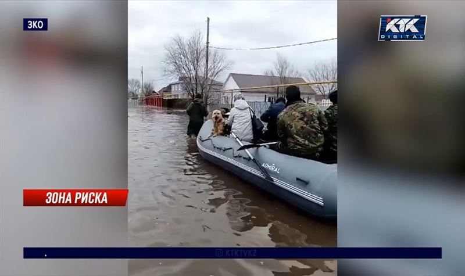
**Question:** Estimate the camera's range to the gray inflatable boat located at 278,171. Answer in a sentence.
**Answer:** The range from the camera to the gray inflatable boat located at 278,171 is 4.85 metres.

